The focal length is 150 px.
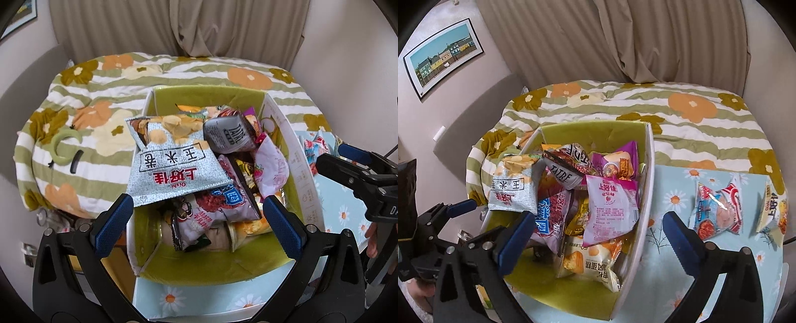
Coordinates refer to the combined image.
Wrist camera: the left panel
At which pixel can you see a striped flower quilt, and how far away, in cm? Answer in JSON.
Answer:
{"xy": [87, 99], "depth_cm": 70.9}

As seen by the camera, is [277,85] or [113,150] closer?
[113,150]

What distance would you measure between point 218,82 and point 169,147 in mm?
781

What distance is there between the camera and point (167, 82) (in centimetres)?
79.4

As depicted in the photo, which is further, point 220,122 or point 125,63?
point 125,63

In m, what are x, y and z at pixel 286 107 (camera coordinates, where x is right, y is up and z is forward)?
(0.506, 0.255, 0.763)

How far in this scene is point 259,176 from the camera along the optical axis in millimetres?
222

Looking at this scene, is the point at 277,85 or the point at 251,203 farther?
the point at 277,85

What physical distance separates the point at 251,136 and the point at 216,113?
61 millimetres

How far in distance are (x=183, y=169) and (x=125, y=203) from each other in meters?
0.07

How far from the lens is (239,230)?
21.2cm

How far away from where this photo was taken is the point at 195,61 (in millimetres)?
918

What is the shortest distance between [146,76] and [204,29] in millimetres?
613

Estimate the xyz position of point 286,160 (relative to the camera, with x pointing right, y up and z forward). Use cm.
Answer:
(16.2, -1.5, 25.1)

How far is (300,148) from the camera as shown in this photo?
0.719ft

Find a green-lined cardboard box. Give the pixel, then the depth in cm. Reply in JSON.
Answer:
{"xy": [214, 268], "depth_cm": 15.0}

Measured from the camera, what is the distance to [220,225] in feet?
0.80

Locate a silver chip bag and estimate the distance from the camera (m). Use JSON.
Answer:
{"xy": [171, 162], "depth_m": 0.155}

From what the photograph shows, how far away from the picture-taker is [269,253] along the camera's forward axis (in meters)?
0.16

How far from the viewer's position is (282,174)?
208 millimetres

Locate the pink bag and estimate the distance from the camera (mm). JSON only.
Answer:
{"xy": [271, 166], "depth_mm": 208}
